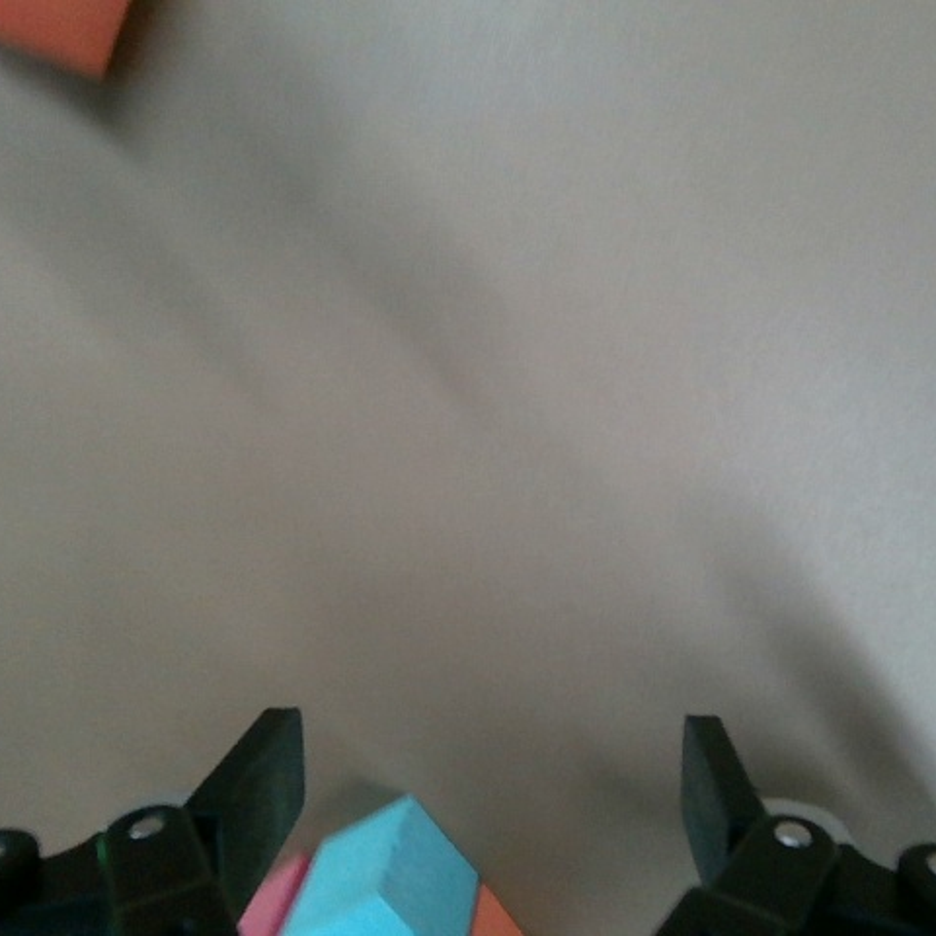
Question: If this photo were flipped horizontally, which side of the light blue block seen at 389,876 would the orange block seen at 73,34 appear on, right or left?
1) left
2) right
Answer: 2)

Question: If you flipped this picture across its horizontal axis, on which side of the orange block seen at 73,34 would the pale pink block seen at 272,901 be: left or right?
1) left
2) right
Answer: 2)

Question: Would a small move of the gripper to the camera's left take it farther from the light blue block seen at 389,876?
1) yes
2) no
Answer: 2)

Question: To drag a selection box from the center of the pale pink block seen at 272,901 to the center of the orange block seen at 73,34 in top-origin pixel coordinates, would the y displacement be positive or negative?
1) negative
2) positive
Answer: 1)

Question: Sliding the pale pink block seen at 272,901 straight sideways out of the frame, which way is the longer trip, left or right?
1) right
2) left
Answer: 1)

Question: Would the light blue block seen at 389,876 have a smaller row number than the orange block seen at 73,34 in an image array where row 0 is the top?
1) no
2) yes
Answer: 1)

